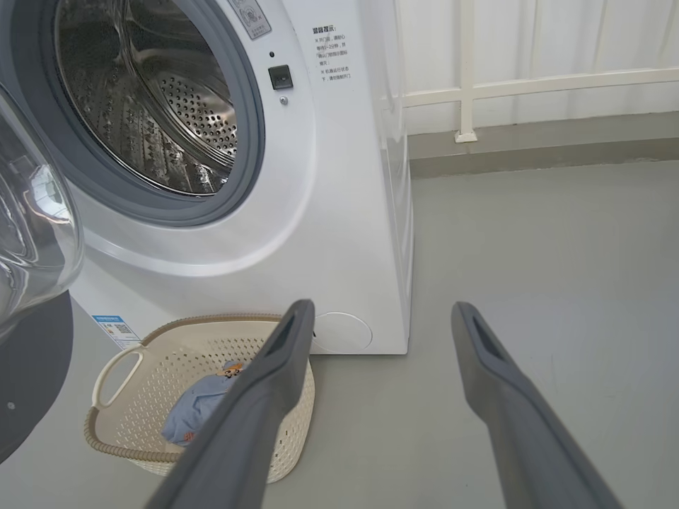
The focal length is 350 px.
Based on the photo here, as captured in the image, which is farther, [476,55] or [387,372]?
[476,55]

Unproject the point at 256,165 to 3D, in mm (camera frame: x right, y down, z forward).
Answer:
(-97, -105, 421)

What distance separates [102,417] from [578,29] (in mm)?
1335

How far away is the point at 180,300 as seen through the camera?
22.46 inches

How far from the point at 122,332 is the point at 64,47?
1.502ft

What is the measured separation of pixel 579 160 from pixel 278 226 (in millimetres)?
996

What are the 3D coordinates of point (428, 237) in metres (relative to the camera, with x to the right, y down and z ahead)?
(0.217, -0.040, 0.841)

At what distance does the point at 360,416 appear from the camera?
51.3 centimetres

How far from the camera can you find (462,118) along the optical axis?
1014 mm

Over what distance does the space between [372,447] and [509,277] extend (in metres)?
0.41

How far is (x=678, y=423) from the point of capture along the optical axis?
1.293 ft

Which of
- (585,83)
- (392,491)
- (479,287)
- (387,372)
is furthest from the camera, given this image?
(585,83)

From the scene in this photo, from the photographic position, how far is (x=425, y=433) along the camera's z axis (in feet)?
1.54

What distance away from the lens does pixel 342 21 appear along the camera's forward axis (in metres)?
0.30

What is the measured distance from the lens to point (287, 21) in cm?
31.4

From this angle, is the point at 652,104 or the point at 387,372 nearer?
the point at 387,372

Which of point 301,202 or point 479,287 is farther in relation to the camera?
point 479,287

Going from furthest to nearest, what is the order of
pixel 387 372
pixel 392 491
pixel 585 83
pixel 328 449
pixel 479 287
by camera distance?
1. pixel 585 83
2. pixel 479 287
3. pixel 387 372
4. pixel 328 449
5. pixel 392 491

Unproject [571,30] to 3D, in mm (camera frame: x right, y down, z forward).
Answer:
(637, -618, 892)

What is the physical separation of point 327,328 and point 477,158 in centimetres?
75.7

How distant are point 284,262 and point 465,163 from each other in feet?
2.54

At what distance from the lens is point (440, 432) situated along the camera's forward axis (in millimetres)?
465

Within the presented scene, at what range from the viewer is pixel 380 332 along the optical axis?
1.744 feet
